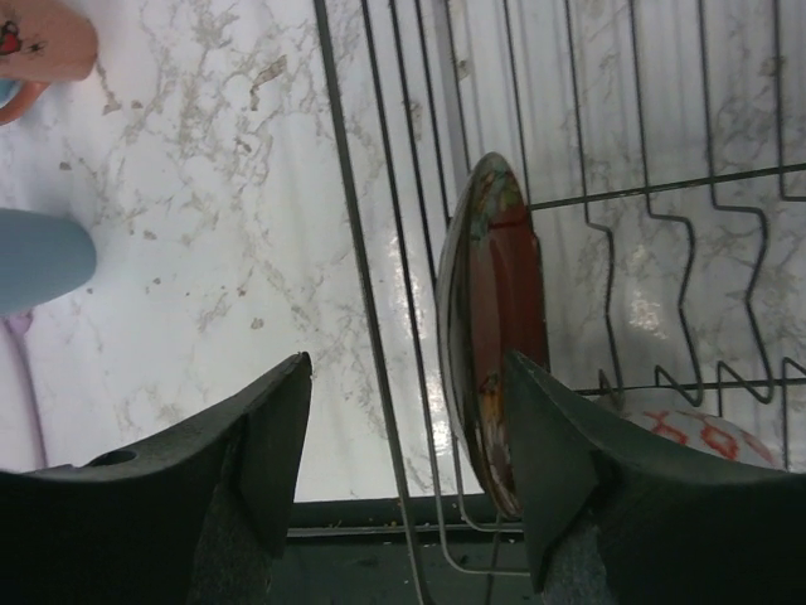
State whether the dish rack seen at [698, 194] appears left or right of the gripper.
Right.

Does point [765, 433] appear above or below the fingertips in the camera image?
Point [765, 433] appears below the fingertips in the camera image.

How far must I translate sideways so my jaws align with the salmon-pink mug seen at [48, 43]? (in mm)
That's 219 millimetres left.

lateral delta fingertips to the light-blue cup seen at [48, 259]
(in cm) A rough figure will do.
Roughly 24 centimetres left.

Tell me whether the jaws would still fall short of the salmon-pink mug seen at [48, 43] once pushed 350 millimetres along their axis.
no

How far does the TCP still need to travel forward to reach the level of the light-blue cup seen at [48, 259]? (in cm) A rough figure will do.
It's 15 centimetres.

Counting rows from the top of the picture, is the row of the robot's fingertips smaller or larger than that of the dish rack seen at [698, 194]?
The row number is larger for the robot's fingertips.

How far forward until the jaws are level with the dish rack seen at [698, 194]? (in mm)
The dish rack seen at [698, 194]: 136 millimetres.

